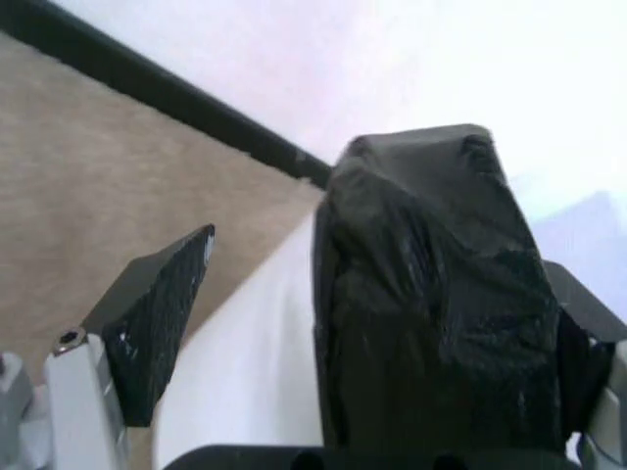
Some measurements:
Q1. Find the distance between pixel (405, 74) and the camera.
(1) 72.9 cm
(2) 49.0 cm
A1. (2)

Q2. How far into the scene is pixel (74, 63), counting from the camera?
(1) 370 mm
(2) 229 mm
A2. (1)

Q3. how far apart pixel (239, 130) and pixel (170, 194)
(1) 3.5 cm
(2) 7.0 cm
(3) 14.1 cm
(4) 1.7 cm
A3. (3)

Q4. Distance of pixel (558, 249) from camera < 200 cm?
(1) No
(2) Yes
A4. (2)

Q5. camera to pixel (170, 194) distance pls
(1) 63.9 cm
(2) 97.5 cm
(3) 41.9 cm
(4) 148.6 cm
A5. (3)

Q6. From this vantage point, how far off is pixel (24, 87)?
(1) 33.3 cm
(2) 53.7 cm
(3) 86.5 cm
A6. (1)

